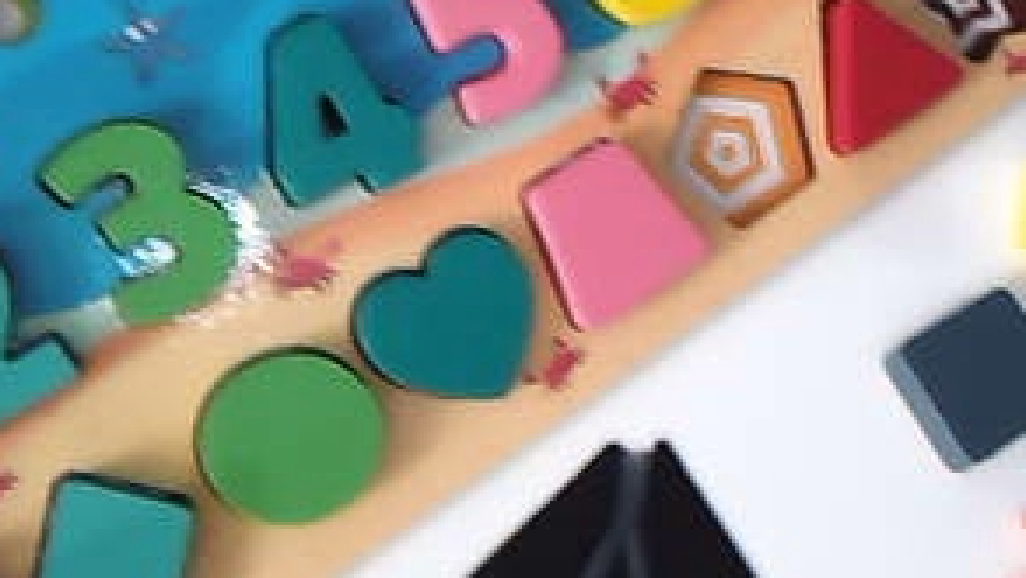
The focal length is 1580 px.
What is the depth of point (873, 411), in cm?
36.1
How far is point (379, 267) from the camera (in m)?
0.325
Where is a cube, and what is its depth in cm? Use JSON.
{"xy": [978, 380], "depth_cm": 35.7}
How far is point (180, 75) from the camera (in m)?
0.312
